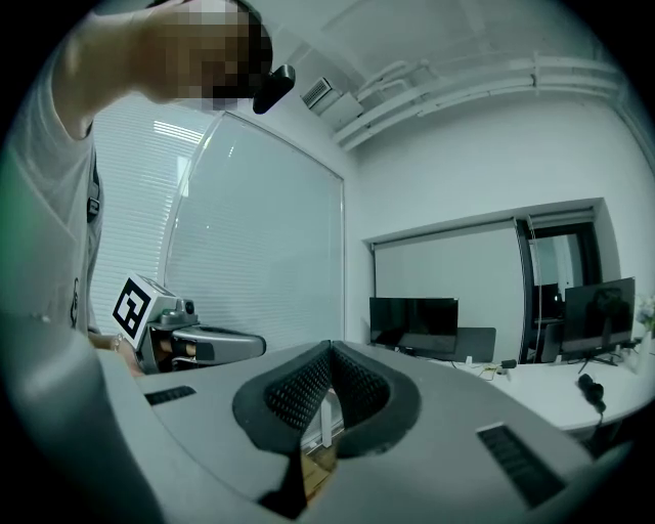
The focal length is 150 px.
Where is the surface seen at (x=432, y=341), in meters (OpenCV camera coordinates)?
(0.705, 0.527, 0.895)

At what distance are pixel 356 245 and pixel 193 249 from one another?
4.352ft

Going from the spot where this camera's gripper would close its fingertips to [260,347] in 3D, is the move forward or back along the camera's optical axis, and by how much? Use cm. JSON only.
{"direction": "forward", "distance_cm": 3.9}

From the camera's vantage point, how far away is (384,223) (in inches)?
57.44

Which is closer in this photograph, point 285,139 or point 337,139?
point 285,139

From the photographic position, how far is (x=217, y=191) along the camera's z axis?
0.731 metres

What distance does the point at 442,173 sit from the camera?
1.095 m

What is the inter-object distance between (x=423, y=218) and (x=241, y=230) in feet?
4.566

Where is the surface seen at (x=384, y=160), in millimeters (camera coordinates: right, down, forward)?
(624, -1200, 1537)

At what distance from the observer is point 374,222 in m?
1.542

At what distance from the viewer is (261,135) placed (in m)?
0.920

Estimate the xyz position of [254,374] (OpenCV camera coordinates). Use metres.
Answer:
(-0.034, 0.049, 0.057)

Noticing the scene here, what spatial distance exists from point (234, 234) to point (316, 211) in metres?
0.679

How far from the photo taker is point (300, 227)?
1.122m

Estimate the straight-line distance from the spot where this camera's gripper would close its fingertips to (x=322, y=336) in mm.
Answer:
1161

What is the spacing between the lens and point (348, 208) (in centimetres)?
153.0

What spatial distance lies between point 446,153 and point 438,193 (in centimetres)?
45.9

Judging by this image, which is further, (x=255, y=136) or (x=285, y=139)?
(x=285, y=139)

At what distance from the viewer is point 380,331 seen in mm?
1161

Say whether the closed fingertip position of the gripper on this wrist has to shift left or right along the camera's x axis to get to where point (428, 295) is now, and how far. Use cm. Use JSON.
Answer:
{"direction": "right", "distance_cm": 88.2}

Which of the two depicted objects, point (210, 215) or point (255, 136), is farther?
point (255, 136)

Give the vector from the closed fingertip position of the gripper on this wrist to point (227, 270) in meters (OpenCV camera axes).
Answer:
(-0.546, -0.020, 0.648)

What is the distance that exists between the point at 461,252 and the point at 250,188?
166.2 centimetres

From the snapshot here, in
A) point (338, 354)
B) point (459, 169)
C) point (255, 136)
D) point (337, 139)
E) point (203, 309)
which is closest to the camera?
point (338, 354)

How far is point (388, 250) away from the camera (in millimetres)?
1562

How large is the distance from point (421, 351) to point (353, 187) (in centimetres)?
172.0

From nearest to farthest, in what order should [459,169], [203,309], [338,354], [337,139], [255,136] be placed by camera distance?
[338,354] < [203,309] < [255,136] < [459,169] < [337,139]
